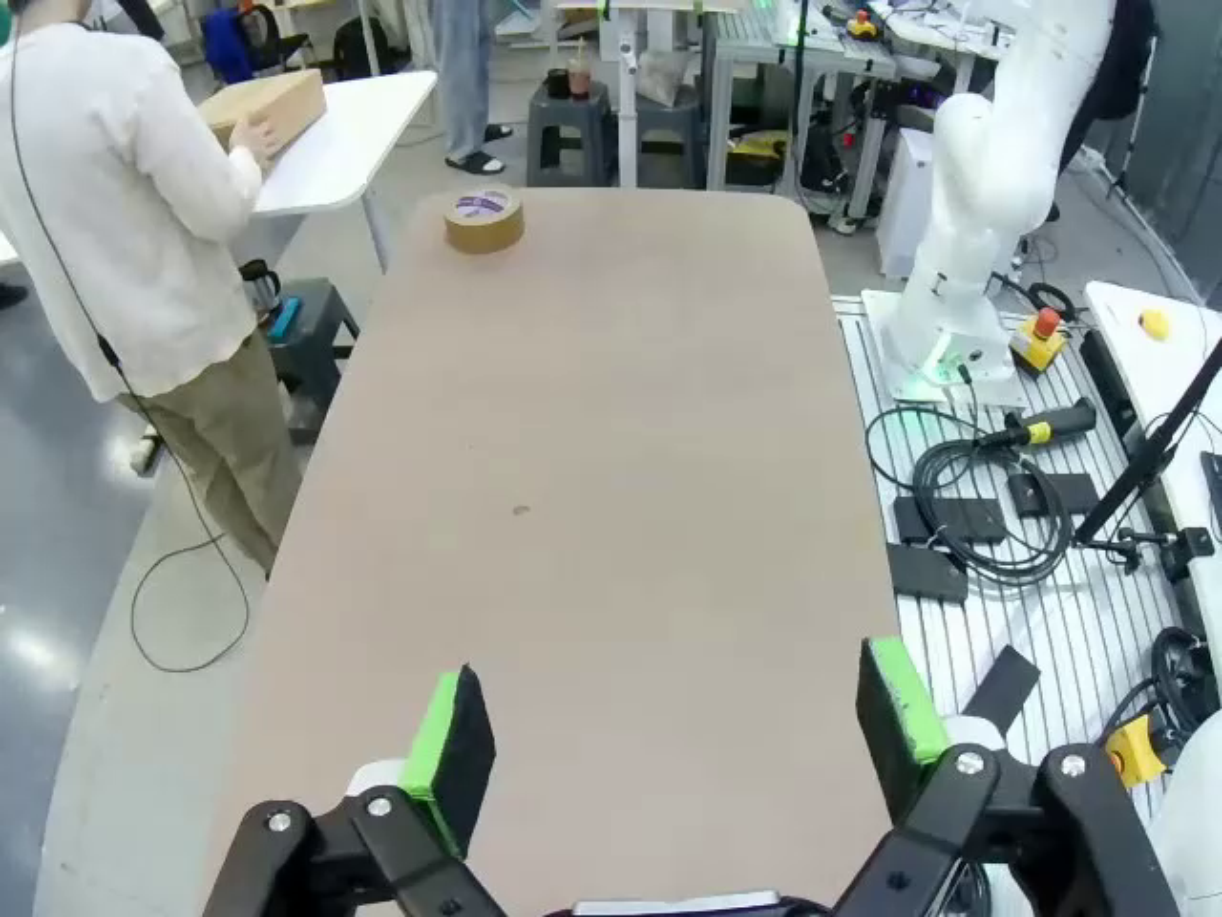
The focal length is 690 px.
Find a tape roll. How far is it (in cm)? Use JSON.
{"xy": [485, 220], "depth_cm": 88.7}
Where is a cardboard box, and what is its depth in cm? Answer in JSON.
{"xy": [291, 100], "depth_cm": 116.3}
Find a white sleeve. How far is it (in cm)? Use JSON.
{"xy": [210, 186], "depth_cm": 75.8}
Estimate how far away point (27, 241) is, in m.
0.71
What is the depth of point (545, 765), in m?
0.52
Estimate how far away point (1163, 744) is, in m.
0.53
